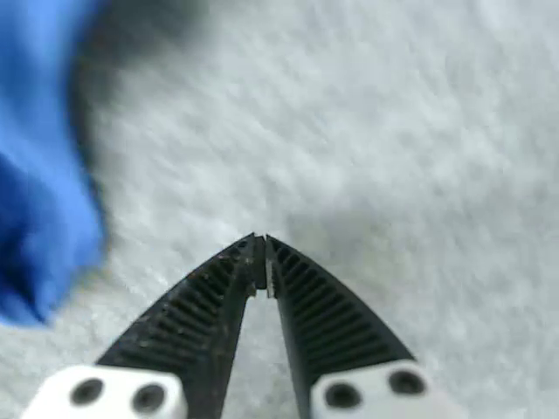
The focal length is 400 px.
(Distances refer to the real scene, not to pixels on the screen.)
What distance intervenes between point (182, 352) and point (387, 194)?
0.256 ft

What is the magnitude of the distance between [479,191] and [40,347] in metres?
0.180

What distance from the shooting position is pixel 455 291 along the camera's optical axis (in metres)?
0.144

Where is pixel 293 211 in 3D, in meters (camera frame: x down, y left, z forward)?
(0.003, -0.006, 0.132)

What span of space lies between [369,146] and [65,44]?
92 mm

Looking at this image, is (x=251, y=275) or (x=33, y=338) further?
(x=33, y=338)

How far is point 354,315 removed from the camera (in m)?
0.095

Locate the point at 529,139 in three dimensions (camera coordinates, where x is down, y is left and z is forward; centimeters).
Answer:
(-1.9, -7.5, 11.8)

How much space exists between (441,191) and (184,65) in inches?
3.43

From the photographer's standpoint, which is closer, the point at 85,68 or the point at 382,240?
the point at 85,68

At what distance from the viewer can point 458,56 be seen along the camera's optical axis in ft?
0.355

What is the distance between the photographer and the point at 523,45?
4.19 inches

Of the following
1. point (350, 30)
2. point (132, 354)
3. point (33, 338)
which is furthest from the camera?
point (33, 338)

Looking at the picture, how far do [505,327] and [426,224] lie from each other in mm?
57

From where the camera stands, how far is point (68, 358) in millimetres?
169

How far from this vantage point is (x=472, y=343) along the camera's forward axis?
15.5cm

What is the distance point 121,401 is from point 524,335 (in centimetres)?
14.8

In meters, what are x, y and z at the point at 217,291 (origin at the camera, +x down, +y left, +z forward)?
(0.025, 0.016, 0.110)

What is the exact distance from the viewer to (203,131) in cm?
12.1

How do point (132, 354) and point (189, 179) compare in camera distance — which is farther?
point (189, 179)

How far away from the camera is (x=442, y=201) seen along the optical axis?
0.128 metres

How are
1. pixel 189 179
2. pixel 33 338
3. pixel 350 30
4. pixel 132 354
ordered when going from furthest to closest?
pixel 33 338 → pixel 189 179 → pixel 350 30 → pixel 132 354

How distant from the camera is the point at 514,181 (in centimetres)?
12.4
